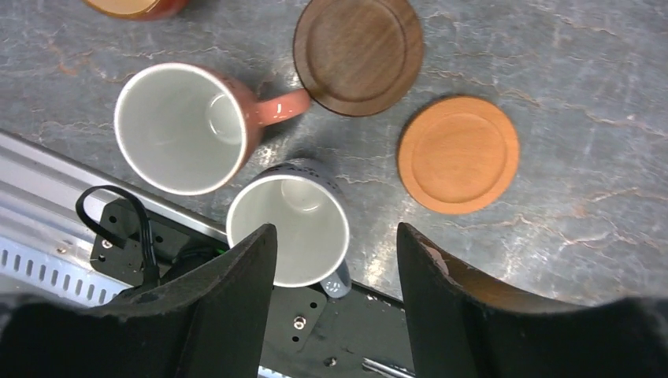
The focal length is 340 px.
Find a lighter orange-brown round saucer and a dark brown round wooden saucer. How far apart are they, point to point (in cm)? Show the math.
Lighter orange-brown round saucer: pixel (458, 153), depth ≈ 25.3 cm
Dark brown round wooden saucer: pixel (358, 35), depth ≈ 23.1 cm
Offset in the image plane ≈ 10.9 cm
Depth offset = 25.3 - 23.1 = 2.2 cm
Straight-line distance = sqrt(offset in the image plane^2 + depth offset^2) = sqrt(10.9^2 + 2.2^2) = 11.1 cm
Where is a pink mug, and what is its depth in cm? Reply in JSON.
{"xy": [191, 117], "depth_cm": 23.1}
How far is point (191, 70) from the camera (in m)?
0.164
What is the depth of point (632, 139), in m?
0.251
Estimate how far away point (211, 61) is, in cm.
24.5
